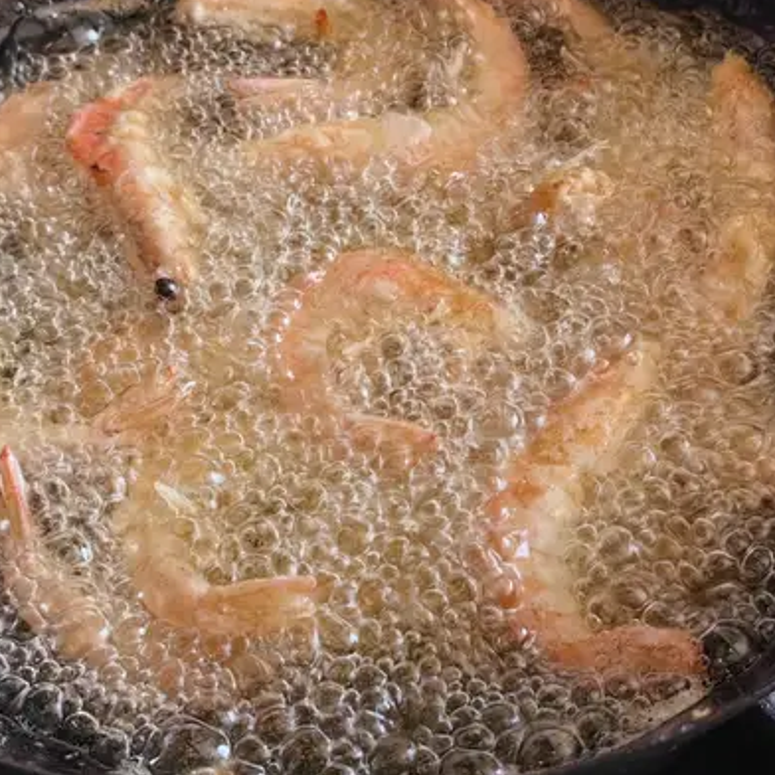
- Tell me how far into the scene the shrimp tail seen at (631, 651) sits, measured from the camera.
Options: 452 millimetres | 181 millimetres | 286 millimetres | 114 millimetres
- 452 millimetres
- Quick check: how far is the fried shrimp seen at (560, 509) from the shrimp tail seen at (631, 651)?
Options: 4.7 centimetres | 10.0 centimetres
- 4.7 centimetres
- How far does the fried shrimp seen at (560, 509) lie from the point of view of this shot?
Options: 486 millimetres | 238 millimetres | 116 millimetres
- 486 millimetres
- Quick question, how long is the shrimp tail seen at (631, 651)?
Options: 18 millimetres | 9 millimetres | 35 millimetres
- 35 millimetres
